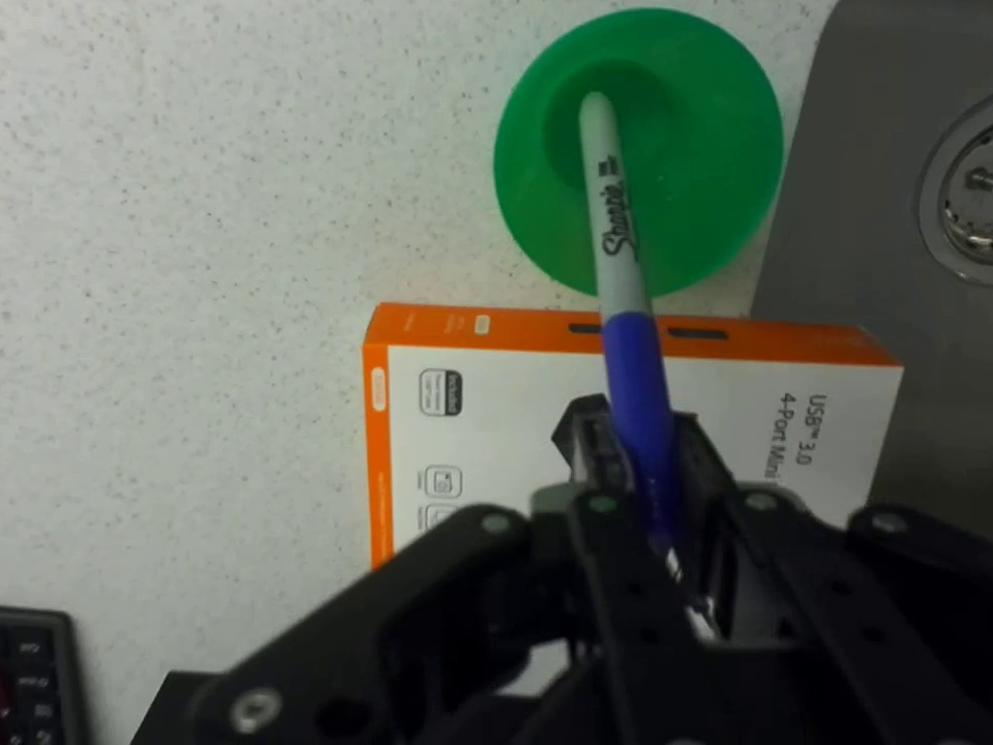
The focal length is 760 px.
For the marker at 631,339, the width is 0.4 in.
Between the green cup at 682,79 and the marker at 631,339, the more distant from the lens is the green cup.
